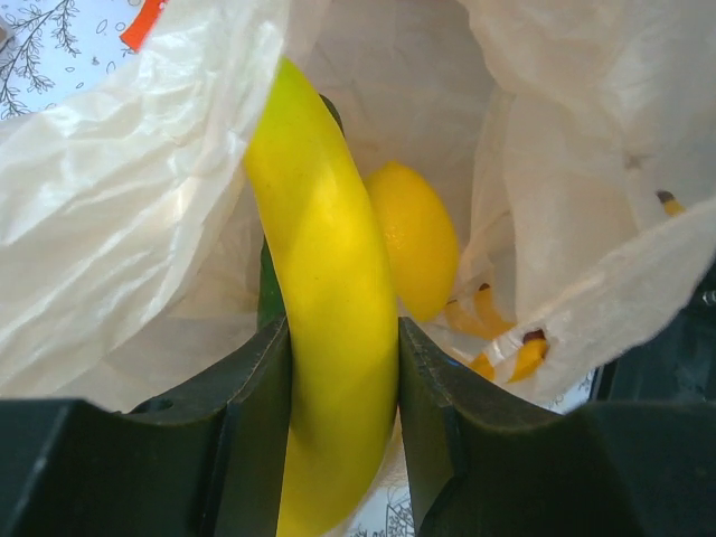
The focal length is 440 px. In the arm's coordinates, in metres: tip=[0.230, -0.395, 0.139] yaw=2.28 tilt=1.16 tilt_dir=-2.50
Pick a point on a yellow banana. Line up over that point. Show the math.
Yellow banana: at (324, 239)
Going straight down, the gripper lands at: (345, 325)
Error right in the image ≈ -0.012 m
Error up in the image ≈ 0.015 m
Image right, in the arm's axes = (cos(yaw), sin(yaw)) = (cos(2.28), sin(2.28)) = (-0.651, 0.759)
Image up, in the arm's axes = (-sin(yaw), cos(yaw)) = (-0.759, -0.651)
Move = error right × image right + error up × image up = -0.012 × (-0.651, 0.759) + 0.015 × (-0.759, -0.651) = (-0.004, -0.019) m
New position = tip + move = (0.230, -0.395) + (-0.004, -0.019) = (0.226, -0.414) m
Distance to move = √((-0.004)² + (-0.019)²) = 0.019 m
Lined up already (within 0.02 m)? 0.019 < 0.02, so yes
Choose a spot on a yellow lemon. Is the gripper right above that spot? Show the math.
Yellow lemon: at (401, 206)
Going straight down, the gripper lands at: (345, 325)
Error right in the image ≈ 0.033 m
Error up in the image ≈ 0.066 m
Image right, in the arm's axes = (cos(yaw), sin(yaw)) = (cos(2.28), sin(2.28)) = (-0.651, 0.759)
Image up, in the arm's axes = (-sin(yaw), cos(yaw)) = (-0.759, -0.651)
Move = error right × image right + error up × image up = 0.033 × (-0.651, 0.759) + 0.066 × (-0.759, -0.651) = (-0.072, -0.018) m
New position = tip + move = (0.230, -0.395) + (-0.072, -0.018) = (0.158, -0.413) m
Distance to move = √((-0.072)² + (-0.018)²) = 0.074 m
Lined up (within 0.02 m)? 0.074 ≥ 0.02, so no
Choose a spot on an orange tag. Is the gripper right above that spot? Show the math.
Orange tag: at (135, 34)
Going straight down, the gripper lands at: (345, 325)
Error right in the image ≈ -0.125 m
Error up in the image ≈ 0.200 m
Image right, in the arm's axes = (cos(yaw), sin(yaw)) = (cos(2.28), sin(2.28)) = (-0.651, 0.759)
Image up, in the arm's axes = (-sin(yaw), cos(yaw)) = (-0.759, -0.651)
Move = error right × image right + error up × image up = -0.125 × (-0.651, 0.759) + 0.200 × (-0.759, -0.651) = (-0.070, -0.225) m
New position = tip + move = (0.230, -0.395) + (-0.070, -0.225) = (0.160, -0.620) m
Distance to move = √((-0.070)² + (-0.225)²) = 0.236 m
Lined up (within 0.02 m)? 0.236 ≥ 0.02, so no
